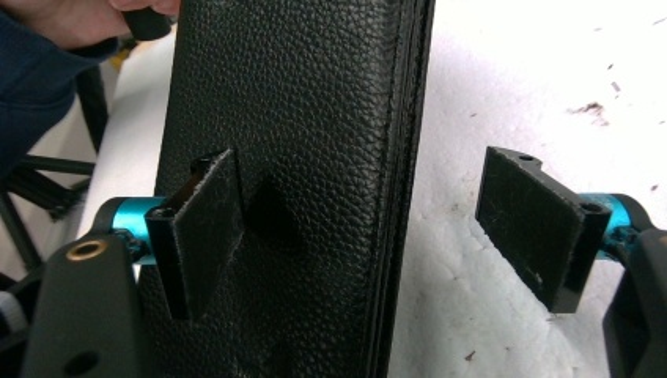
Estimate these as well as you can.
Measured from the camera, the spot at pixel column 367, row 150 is 92 mm away.
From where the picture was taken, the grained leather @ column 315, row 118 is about 98 mm away.
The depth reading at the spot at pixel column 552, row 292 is 72 mm.
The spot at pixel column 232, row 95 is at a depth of 112 mm.
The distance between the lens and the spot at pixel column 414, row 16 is 93 mm.
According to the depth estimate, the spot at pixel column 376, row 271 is 88 mm from the camera.
